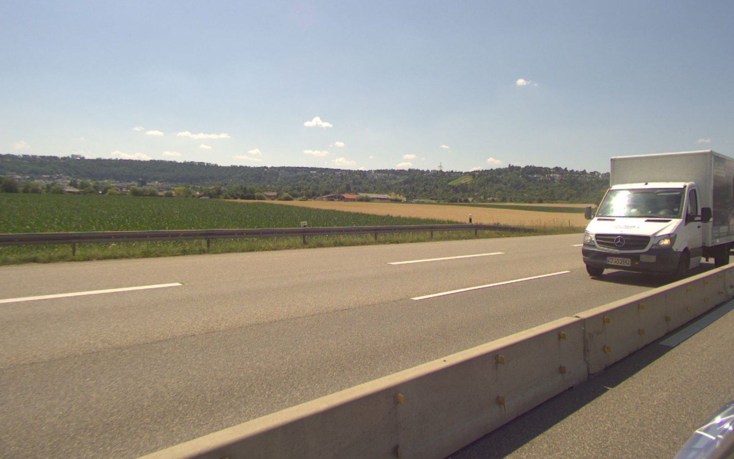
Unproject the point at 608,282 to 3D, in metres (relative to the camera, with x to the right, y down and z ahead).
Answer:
(5.14, 1.08, 9.84)

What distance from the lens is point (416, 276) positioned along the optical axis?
10.3m

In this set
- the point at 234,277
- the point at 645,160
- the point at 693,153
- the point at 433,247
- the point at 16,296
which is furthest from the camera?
the point at 433,247

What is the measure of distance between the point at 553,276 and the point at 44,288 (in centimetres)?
1053

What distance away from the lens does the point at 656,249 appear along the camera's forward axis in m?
9.79

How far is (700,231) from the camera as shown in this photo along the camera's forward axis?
1057 cm

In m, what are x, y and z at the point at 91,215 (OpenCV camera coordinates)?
(-26.99, -1.27, 42.80)

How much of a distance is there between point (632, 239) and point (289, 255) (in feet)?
30.9

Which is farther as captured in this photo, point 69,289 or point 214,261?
point 214,261

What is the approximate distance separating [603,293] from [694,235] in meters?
3.47

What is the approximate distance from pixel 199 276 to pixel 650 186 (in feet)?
35.2

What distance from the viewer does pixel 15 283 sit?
27.7ft

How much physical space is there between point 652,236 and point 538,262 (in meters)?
3.73

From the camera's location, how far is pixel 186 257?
44.0 ft

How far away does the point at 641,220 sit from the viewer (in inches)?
405

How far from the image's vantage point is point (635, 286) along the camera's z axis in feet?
30.5

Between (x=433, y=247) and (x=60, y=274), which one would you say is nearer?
(x=60, y=274)

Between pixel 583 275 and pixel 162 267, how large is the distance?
10.1 meters

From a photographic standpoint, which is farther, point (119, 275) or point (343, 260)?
point (343, 260)

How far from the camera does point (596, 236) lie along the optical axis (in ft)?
35.7

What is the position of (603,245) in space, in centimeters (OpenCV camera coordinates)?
(543, 35, 1060)

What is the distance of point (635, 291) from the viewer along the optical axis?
876cm

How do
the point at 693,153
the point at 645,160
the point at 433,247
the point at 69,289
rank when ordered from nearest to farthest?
1. the point at 69,289
2. the point at 693,153
3. the point at 645,160
4. the point at 433,247
